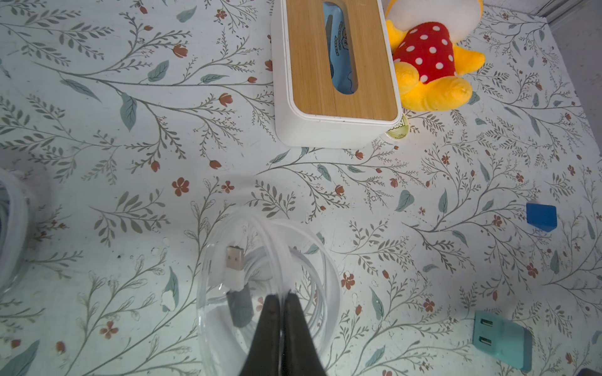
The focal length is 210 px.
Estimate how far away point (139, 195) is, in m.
0.196
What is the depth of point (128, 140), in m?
0.204
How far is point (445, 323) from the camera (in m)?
0.231
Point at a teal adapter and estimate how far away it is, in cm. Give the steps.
Location: (502, 342)
Edges: (495, 357), (512, 321)
Apparent span = sqrt((512 - 495)^2 + (357 - 321)^2) = 40 px
True span ≈ 4.1 cm
Depth = focal length * true span / apparent span = 210 * 4.1 / 40 = 21.5 cm
